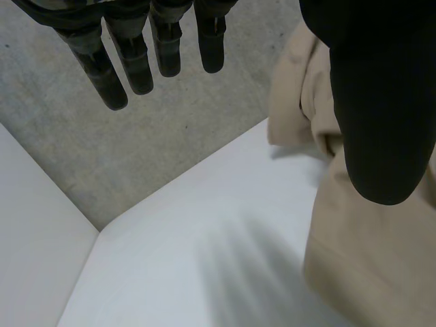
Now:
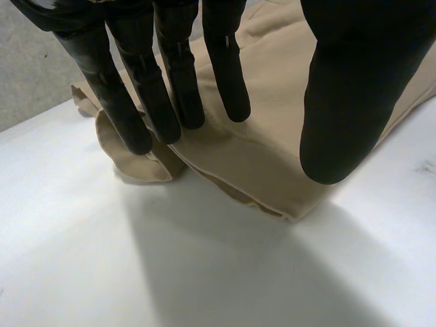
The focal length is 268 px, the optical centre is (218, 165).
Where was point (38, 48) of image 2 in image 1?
[181, 122]
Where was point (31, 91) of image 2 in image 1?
[176, 156]
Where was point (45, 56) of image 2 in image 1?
[187, 127]
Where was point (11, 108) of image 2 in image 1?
[161, 172]
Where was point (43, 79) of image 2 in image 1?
[184, 145]
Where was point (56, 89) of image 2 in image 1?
[193, 152]
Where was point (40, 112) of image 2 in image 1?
[181, 172]
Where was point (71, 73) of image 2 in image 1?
[204, 138]
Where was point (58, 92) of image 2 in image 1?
[195, 154]
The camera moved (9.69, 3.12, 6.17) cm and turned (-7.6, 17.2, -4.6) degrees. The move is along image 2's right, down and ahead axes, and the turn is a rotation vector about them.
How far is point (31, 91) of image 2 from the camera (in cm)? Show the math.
In image 1: (176, 156)
Lens distortion: small
With the camera's turn undone = (176, 156) rotated by (7.6, -17.2, 4.6) degrees = (88, 110)
Parallax in x = 88 - 31 = 57 px
Pixels from centre = 88 - 218 = -130 px
Depth = (focal length × move right - pixels from centre × move ahead) / parallax = (268 × 9.69 - (-130) × 6.17) / 57 = (2596.92 - (-802.1)) / 57 = 3399.02 / 57 = 59.6 cm
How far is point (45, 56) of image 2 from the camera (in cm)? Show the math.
In image 1: (187, 127)
Lens distortion: small
With the camera's turn undone = (187, 127) rotated by (7.6, -17.2, 4.6) degrees = (103, 78)
Parallax in x = 103 - 45 = 58 px
Pixels from centre = 103 - 218 = -115 px
Depth = (focal length × move right - pixels from centre × move ahead) / parallax = (268 × 9.69 - (-115) × 6.17) / 58 = (2596.92 - (-709.55)) / 58 = 3306.47 / 58 = 57.0 cm
